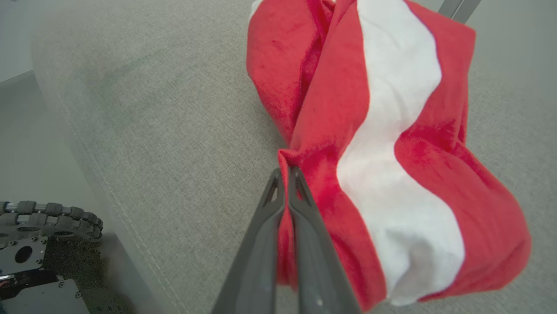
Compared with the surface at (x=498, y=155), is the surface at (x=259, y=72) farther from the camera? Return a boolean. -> false
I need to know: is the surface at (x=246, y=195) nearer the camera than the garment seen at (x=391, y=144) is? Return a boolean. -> false
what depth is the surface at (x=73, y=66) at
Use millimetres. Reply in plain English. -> 244 millimetres.
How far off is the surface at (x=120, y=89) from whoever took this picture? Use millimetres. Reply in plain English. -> It's roughly 222 millimetres from the lens.
